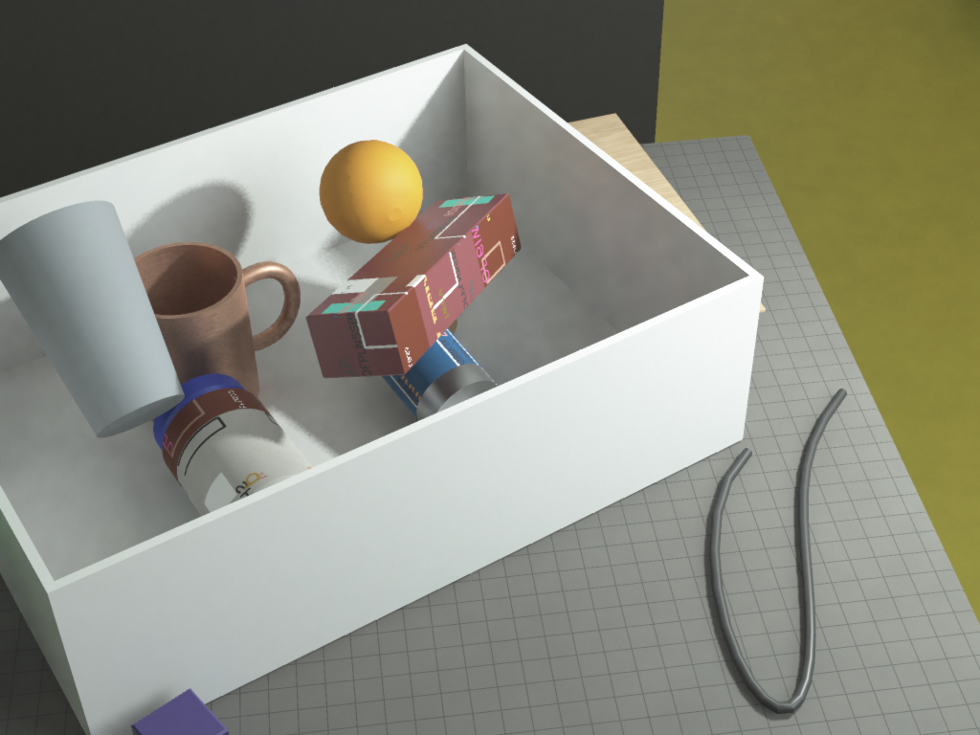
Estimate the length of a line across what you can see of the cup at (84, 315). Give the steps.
True span ≈ 12.2 cm
Opposite edges: (46, 213), (127, 430)
Span in pixels = √((127 − 46)² + (430 − 213)²) = 232 px
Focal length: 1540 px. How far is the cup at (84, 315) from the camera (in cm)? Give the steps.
Depth = focal length × true span ÷ span in pixels = 1540 × 12.2 ÷ 232 = 81.0 cm
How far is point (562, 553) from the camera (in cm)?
84.1
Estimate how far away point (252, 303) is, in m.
1.00
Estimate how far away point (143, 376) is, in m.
0.81
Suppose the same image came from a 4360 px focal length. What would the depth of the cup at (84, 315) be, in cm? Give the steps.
Depth = focal length × true span ÷ span in pixels = 4360 × 12.2 ÷ 232 = 229.3 cm
